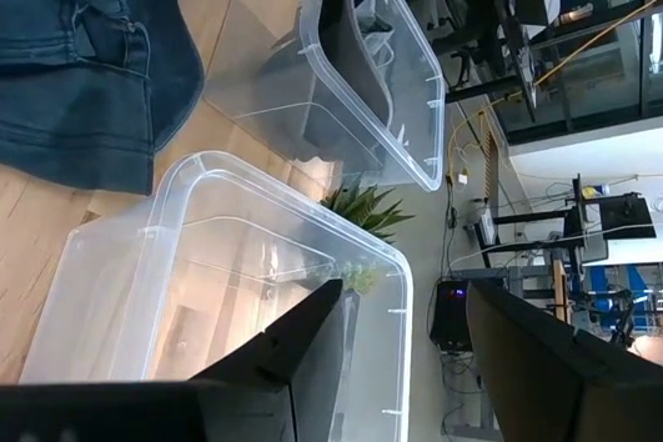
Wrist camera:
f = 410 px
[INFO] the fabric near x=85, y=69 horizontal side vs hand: left
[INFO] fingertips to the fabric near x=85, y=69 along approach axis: 8.0 inches
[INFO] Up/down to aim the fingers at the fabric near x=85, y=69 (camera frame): up
